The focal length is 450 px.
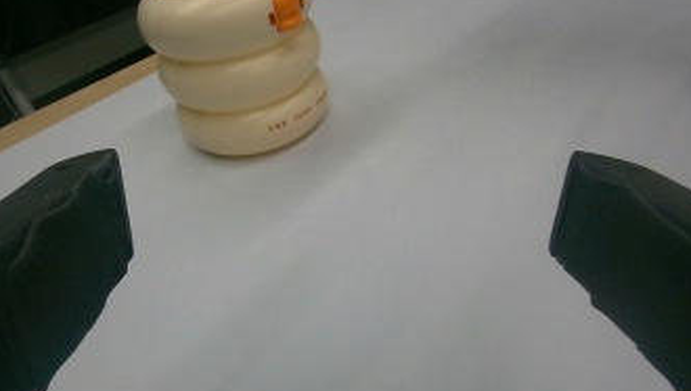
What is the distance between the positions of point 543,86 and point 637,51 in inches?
3.13

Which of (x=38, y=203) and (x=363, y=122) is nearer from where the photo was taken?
(x=38, y=203)

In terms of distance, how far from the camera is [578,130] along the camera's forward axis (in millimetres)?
265

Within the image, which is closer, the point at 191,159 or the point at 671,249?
the point at 671,249

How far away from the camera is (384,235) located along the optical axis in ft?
0.719

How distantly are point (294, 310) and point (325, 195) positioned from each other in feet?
0.244

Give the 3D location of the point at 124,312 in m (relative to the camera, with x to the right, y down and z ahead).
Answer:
(-0.101, 0.054, 0.200)

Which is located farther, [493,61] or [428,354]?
[493,61]

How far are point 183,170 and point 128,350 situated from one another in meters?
0.128

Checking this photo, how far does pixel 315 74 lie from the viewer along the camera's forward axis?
28.5 cm

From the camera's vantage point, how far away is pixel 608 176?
0.082 m

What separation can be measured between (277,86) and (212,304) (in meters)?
0.125

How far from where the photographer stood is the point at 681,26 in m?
0.348

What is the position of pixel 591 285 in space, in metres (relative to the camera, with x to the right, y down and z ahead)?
(0.045, 0.016, 0.087)

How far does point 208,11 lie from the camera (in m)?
0.219

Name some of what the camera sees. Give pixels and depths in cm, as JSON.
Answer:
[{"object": "holder", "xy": [237, 53], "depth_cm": 23.4}]

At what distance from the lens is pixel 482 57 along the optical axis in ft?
1.143

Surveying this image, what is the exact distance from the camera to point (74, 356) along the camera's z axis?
0.185 metres
